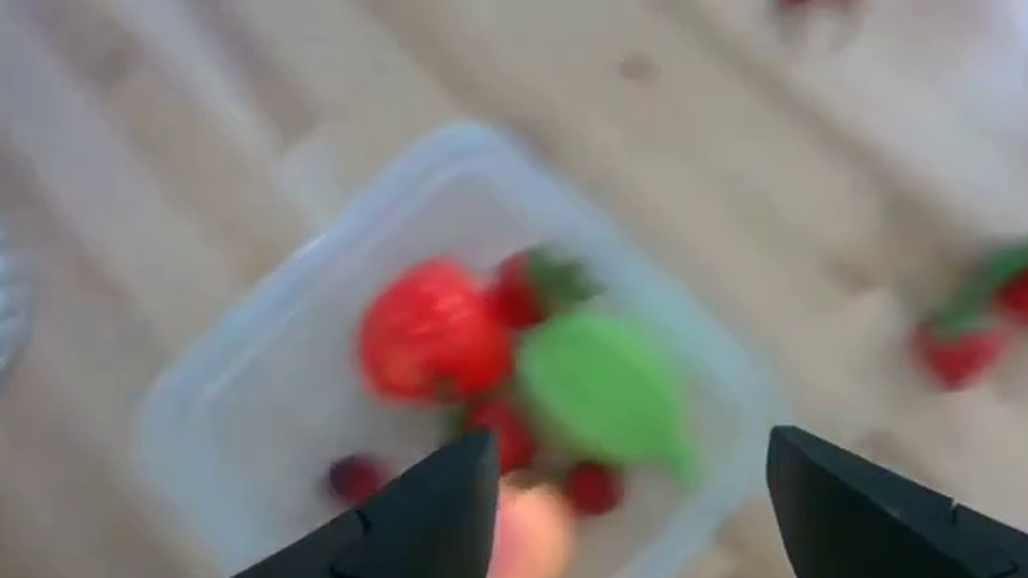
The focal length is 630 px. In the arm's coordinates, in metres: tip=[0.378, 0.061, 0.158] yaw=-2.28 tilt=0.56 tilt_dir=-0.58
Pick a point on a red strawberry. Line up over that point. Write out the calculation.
Red strawberry: at (596, 480)
Spot straight below the gripper: (647, 463)
Gap right in the picture ~ -0.020 m
Gap up in the picture ~ -0.007 m
Picture right, in the arm's axes = (cos(yaw), sin(yaw)) = (cos(-2.28), sin(-2.28)) = (-0.651, -0.759)
Picture up, in the arm's axes = (-sin(yaw), cos(yaw)) = (0.759, -0.651)
Move = gap right * picture right + gap up * picture up = -0.020 * (-0.651, -0.759) + (-0.007) * (0.759, -0.651) = (0.008, 0.020) m
New position = tip + move = (0.378, 0.061) + (0.008, 0.020) = (0.386, 0.081) m
Length of the move = sqrt(0.008**2 + 0.020**2) = 0.022 m
Lined up already (within 0.02 m)? 0.022 >= 0.02, so no
